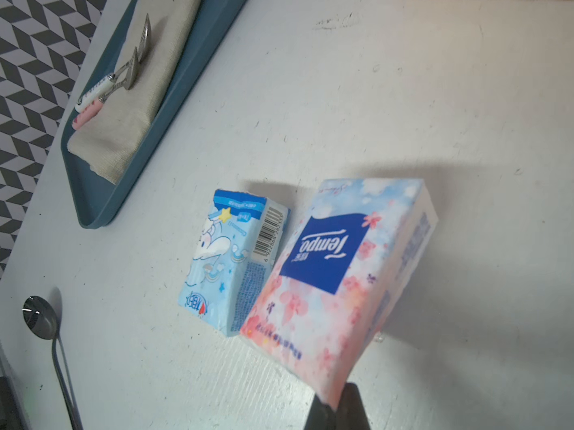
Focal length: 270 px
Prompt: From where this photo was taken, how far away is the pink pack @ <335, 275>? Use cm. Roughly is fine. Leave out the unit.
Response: 9

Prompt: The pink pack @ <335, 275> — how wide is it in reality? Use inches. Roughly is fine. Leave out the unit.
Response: 2

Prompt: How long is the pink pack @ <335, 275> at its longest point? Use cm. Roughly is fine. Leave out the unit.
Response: 7

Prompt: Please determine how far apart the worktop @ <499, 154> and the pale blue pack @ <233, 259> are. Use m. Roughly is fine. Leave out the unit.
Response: 0.13

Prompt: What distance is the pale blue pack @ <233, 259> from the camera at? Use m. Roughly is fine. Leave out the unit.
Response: 0.15

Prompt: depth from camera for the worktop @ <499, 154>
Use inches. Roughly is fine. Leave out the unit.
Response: 5

